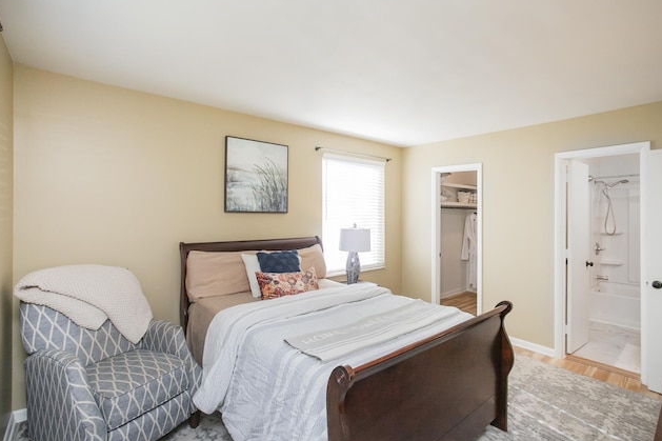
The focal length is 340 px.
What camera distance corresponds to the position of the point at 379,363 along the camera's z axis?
1.44 metres

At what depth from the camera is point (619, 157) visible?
186 inches

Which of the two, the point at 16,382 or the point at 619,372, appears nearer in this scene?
the point at 16,382

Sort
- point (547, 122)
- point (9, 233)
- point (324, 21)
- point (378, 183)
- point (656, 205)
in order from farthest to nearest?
point (378, 183)
point (547, 122)
point (656, 205)
point (9, 233)
point (324, 21)

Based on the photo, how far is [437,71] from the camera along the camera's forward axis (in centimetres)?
240

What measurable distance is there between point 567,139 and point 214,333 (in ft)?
12.6

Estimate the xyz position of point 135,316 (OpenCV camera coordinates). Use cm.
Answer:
(-141, 69, 243)

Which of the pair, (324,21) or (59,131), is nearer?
(324,21)

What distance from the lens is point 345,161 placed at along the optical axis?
4.40 metres

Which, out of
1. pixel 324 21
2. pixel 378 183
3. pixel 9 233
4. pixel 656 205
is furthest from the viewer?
pixel 378 183

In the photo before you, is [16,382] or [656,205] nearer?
[16,382]

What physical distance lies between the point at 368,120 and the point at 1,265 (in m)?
3.19

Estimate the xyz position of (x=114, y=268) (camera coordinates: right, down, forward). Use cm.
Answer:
(-161, 36, 251)

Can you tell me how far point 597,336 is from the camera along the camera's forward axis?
13.8ft

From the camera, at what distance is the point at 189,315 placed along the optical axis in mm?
2861

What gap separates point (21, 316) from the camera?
2.05 metres

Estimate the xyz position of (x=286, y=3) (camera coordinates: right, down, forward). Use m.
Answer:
(-0.22, -1.06, 1.65)

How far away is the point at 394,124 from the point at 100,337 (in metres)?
3.31

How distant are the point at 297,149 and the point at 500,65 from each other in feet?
7.41

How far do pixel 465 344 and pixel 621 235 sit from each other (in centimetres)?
433

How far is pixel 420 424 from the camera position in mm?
1678

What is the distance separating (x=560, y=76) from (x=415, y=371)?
2.34 m

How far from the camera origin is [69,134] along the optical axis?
254 cm
